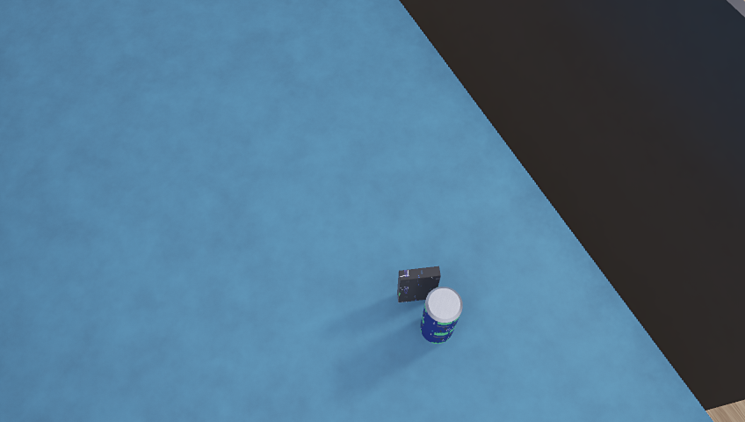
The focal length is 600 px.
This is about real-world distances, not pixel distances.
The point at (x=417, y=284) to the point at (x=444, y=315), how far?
3 inches.
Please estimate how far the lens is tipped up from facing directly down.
26°.
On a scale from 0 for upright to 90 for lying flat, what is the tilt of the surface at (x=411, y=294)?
0°.
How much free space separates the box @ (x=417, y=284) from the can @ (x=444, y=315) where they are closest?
1 inch.
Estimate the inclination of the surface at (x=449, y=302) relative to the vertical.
90°.
